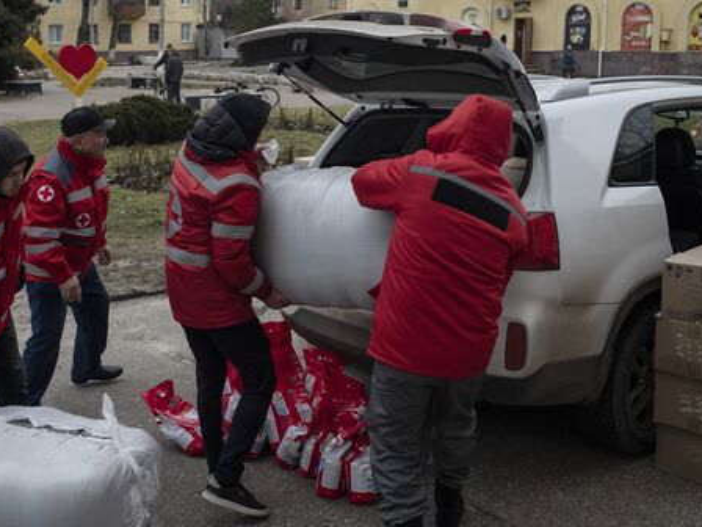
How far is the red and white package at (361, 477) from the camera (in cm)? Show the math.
Opposite edges: (359, 441), (362, 504)
Actual size ≈ 26.7 cm
Size in the image = √((362 − 359)² + (504 − 441)²) = 63 px
Focal length ≈ 1000 px
Distance from the camera = focal length × actual size / size in the image = 1000 × 26.7 / 63 = 423.8 cm
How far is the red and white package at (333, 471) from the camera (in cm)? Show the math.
Opposite edges: (338, 435), (328, 498)
Actual size ≈ 27.4 cm
Size in the image = √((338 − 328)² + (498 − 435)²) = 64 px
Distance from the camera = focal length × actual size / size in the image = 1000 × 27.4 / 64 = 428.1 cm
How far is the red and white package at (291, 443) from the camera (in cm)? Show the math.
Opposite edges: (298, 423), (285, 466)
Actual size ≈ 20.5 cm
Size in the image = √((298 − 285)² + (466 − 423)²) = 45 px
Distance from the camera = focal length × actual size / size in the image = 1000 × 20.5 / 45 = 455.6 cm
